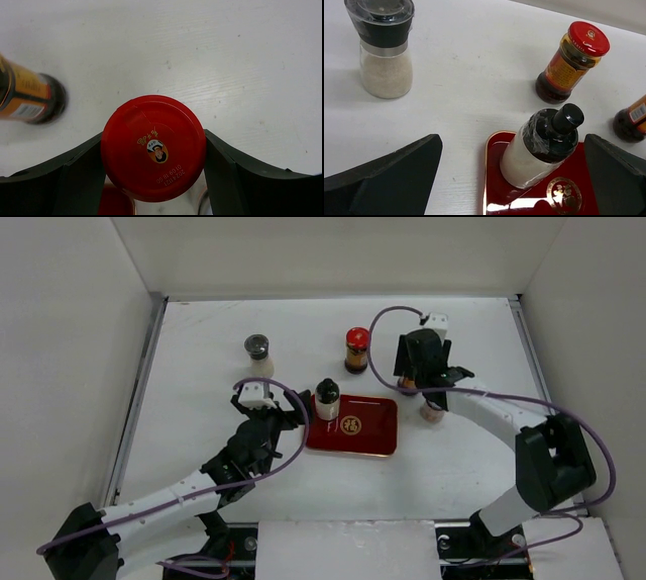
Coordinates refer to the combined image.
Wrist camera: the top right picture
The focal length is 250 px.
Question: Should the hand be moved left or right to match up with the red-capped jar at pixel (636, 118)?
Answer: right

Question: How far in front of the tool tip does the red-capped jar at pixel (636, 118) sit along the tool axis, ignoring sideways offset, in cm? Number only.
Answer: 18.1

